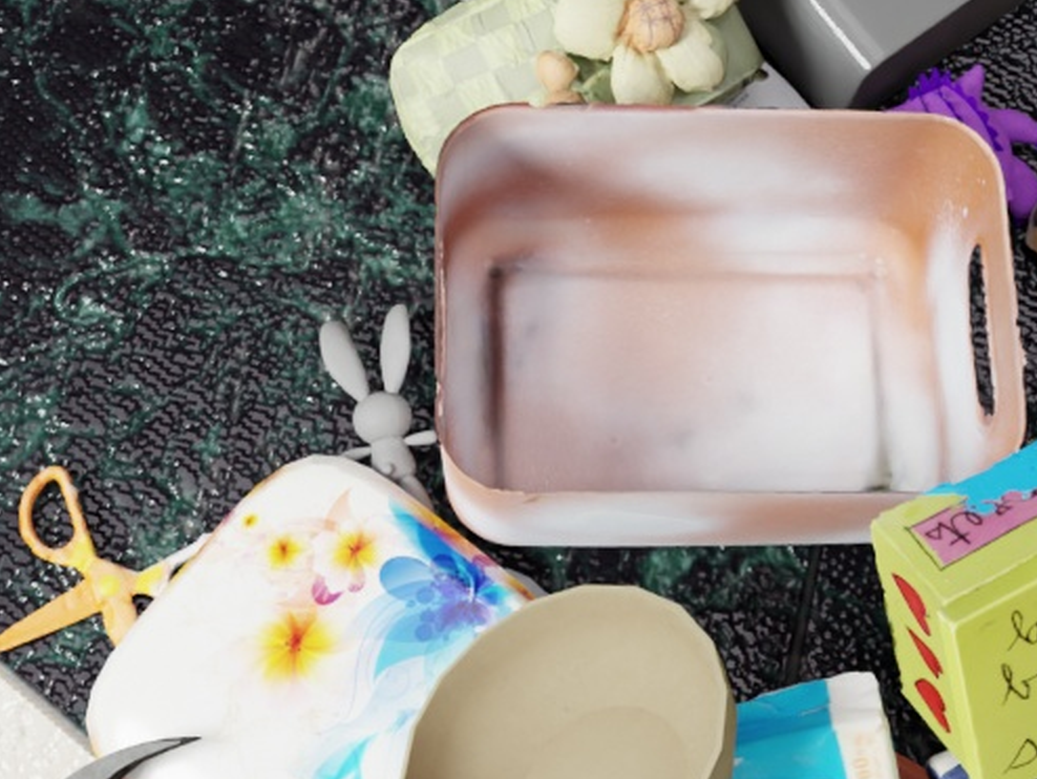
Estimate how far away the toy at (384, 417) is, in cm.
94.5
